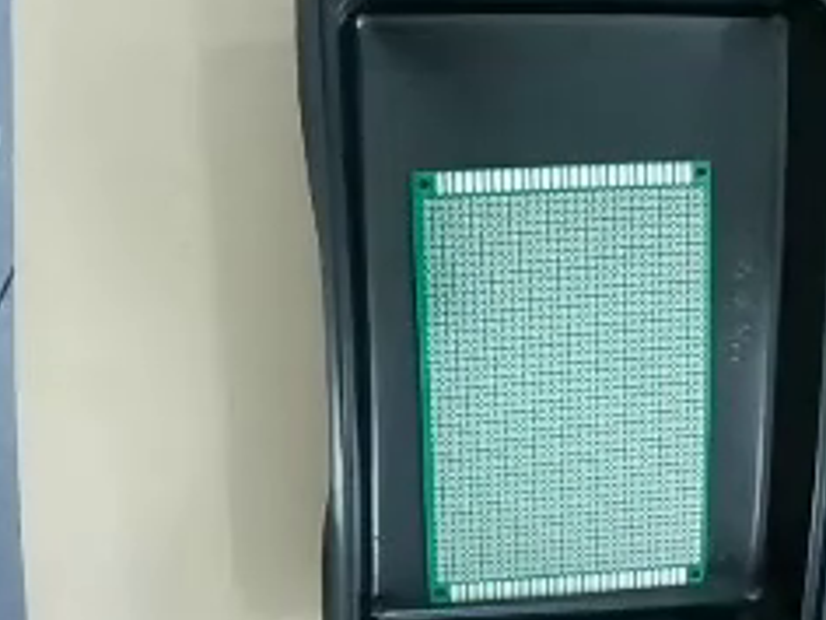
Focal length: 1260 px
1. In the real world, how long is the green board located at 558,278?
117 mm
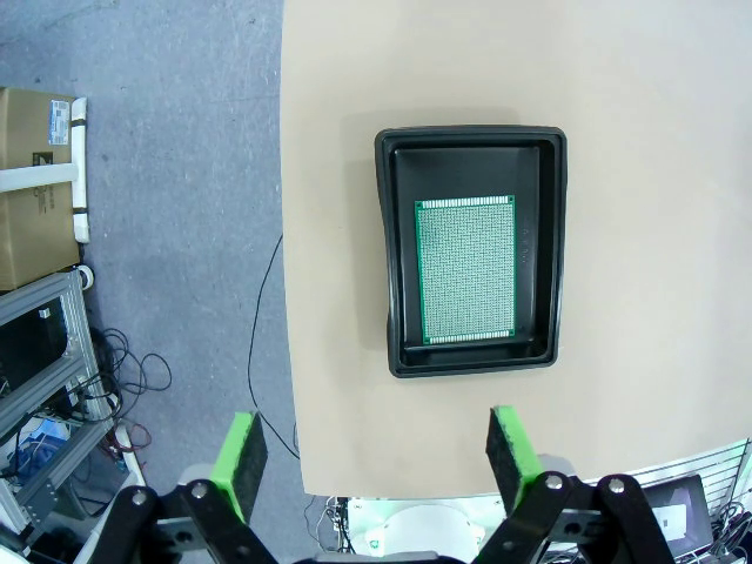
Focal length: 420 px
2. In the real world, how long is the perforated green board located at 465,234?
118 mm
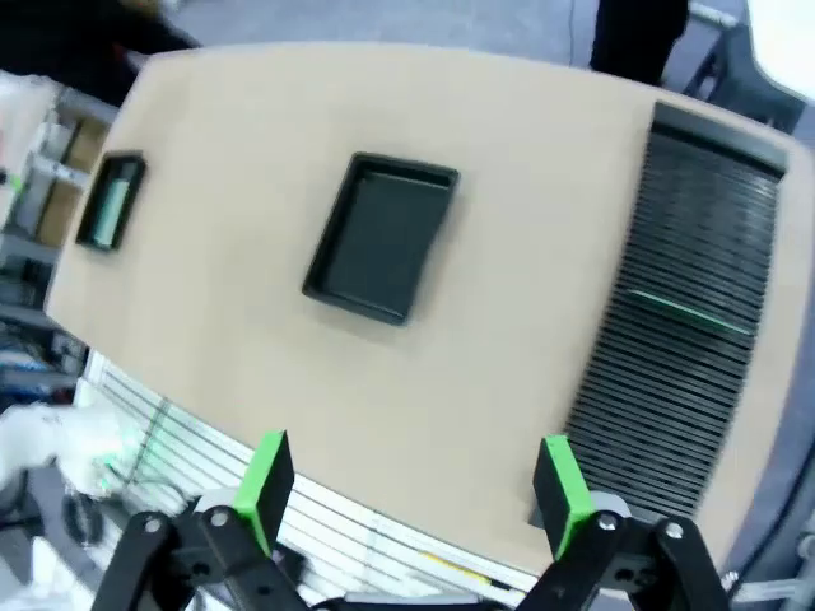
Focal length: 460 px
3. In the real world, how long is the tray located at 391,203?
189 mm
